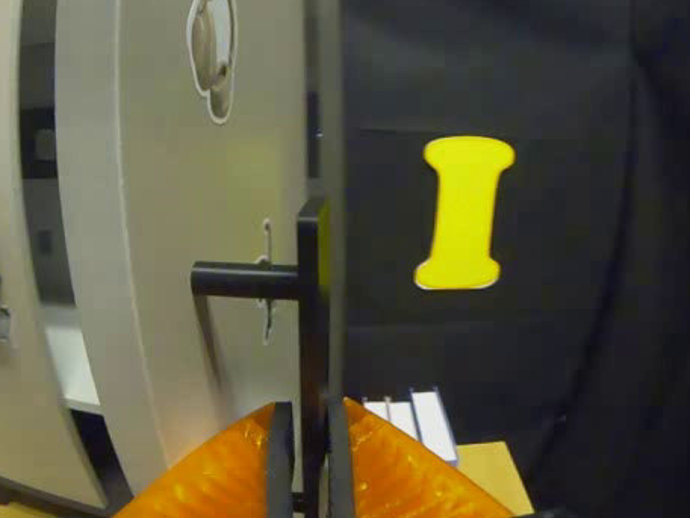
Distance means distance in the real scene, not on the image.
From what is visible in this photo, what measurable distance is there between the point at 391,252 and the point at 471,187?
0.16m

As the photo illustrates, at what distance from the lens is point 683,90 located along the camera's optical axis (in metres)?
0.60

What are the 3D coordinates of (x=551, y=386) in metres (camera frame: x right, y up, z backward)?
(0.391, -0.286, -0.841)

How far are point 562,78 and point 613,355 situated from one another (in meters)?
0.55

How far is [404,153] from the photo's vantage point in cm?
67.0

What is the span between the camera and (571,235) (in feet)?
2.39

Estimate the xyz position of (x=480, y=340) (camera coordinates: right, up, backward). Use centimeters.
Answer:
(22.8, -15.9, -79.1)

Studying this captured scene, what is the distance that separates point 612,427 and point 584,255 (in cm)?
40.7

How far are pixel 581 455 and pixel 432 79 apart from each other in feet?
2.81

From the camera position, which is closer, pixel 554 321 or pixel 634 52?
pixel 634 52

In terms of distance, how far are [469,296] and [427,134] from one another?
29.7 cm

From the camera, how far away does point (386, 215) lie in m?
0.70

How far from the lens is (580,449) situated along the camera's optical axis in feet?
2.76

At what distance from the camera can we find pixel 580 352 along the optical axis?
2.675 feet

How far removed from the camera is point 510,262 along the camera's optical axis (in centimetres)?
74.2

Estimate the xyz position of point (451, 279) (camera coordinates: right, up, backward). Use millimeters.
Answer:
(166, -39, -747)

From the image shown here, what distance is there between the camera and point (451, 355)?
798 millimetres

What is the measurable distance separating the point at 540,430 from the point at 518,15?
858 mm

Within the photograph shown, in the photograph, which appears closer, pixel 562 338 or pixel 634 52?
pixel 634 52

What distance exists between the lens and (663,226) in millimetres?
686
